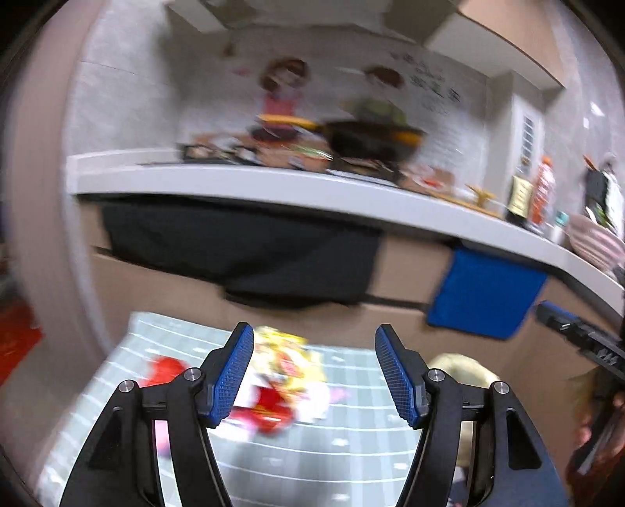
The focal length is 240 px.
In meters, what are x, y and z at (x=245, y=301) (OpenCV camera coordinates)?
(-0.140, 0.078, 0.480)

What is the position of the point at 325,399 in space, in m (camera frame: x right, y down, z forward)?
(0.019, 0.213, 0.333)

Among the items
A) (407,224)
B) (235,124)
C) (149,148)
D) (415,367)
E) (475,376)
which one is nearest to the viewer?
(415,367)

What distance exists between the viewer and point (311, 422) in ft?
1.07

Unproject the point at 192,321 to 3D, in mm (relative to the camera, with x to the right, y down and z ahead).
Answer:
(-297, 143, 523)

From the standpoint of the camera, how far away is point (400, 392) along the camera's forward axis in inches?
2.94

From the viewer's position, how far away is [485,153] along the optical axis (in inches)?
31.51

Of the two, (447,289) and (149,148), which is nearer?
(447,289)

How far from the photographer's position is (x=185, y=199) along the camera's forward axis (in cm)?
41.1

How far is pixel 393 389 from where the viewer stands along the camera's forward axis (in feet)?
0.27

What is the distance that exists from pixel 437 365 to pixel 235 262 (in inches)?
18.57

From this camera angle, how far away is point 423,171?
874mm

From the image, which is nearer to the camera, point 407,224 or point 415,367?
point 415,367

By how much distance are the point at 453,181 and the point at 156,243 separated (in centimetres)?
109.0

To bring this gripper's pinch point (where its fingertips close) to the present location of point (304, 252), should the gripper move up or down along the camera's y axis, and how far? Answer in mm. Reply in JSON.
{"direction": "up", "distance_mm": 54}

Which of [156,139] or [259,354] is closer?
[259,354]

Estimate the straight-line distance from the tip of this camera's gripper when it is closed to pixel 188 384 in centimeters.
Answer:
7.8

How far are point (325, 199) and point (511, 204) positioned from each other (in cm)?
77.5

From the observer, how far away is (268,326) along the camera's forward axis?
51.0 centimetres

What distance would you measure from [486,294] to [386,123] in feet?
1.51

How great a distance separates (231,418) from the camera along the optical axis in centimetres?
28.6

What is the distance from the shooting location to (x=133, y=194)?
1.313 feet

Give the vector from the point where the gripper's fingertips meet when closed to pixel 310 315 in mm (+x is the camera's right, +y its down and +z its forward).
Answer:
(-6, 73, 361)

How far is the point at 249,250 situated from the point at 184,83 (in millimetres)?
948

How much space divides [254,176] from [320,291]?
0.23 meters

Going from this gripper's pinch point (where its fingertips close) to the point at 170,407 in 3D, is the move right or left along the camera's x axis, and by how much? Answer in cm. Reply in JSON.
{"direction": "left", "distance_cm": 4.2}

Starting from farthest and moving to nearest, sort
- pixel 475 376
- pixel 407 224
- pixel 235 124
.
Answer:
pixel 235 124 > pixel 475 376 > pixel 407 224
